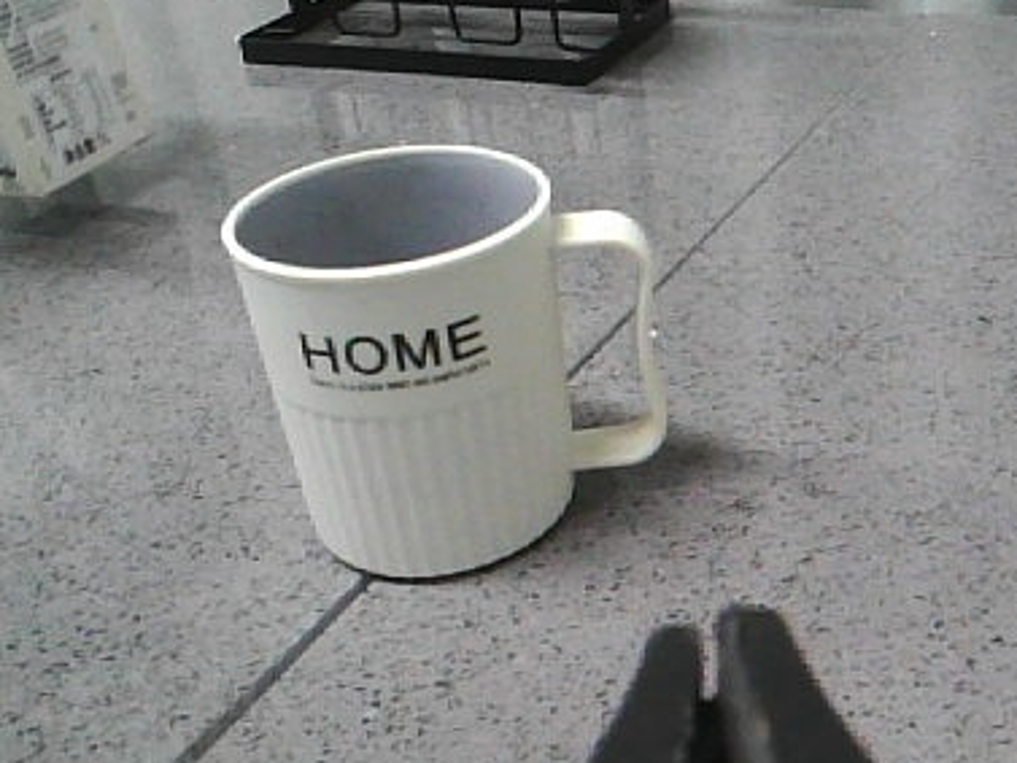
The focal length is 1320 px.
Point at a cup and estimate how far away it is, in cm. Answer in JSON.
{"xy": [397, 270], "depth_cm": 31.2}
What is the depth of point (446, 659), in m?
0.335
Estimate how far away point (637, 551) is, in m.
0.367
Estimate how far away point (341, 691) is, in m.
0.327
